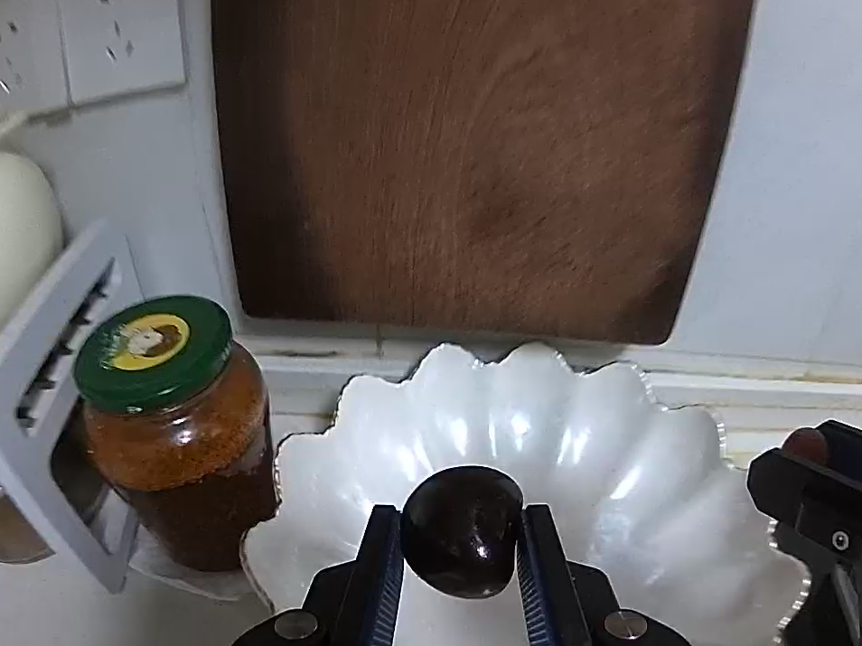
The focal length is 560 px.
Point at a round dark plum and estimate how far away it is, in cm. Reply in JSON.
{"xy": [462, 543], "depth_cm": 11.1}
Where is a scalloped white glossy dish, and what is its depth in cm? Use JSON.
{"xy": [647, 480], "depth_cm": 34.3}
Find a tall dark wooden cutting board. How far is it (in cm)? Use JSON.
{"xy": [484, 55], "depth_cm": 23.0}
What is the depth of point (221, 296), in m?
0.356
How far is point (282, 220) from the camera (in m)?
0.287
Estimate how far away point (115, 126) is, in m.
0.269
